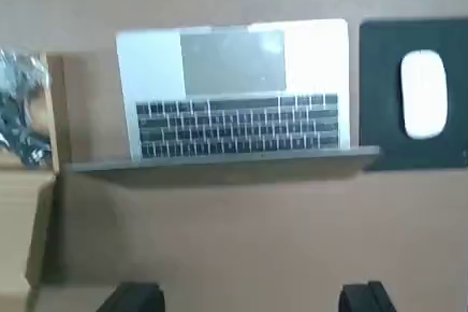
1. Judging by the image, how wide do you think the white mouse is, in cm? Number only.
5.9
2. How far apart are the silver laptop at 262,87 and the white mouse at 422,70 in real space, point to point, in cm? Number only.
21.2
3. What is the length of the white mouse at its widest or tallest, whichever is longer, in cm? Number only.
11.6
